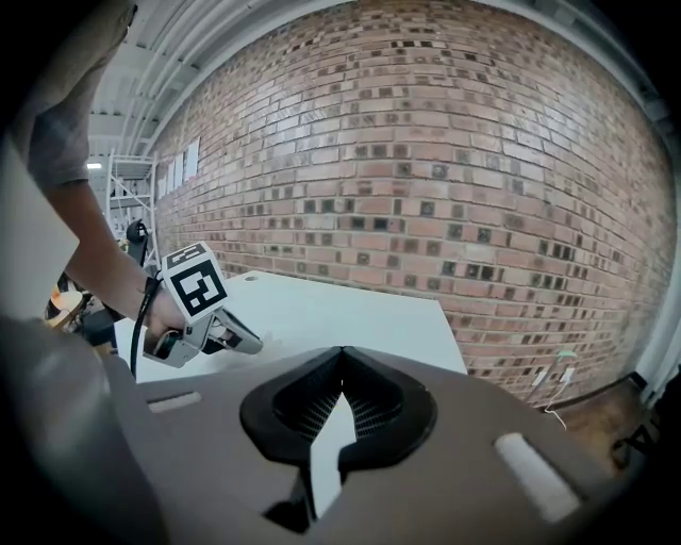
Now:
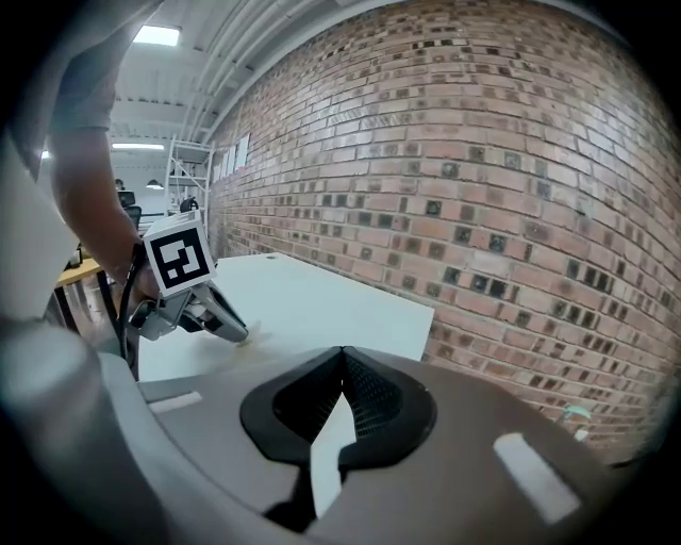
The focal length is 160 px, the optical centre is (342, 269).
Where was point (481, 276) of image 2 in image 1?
[473, 264]
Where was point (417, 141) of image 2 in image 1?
[406, 142]
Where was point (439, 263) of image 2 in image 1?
[437, 259]
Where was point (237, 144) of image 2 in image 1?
[185, 151]
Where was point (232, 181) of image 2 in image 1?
[182, 194]
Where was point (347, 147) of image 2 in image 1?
[328, 147]
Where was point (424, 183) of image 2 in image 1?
[416, 185]
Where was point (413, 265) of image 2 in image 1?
[413, 264]
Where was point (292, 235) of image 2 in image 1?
[269, 249]
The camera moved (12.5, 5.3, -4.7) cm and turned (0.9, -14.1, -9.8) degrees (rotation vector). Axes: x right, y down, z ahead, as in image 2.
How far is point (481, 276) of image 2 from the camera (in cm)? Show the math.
Match in image 1: (473, 264)
Lens distortion: too large to triangulate
Estimated depth ~ 36.2 cm
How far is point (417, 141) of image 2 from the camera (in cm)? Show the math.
Match in image 1: (406, 142)
Lens distortion: too large to triangulate
Estimated depth ~ 39.3 cm
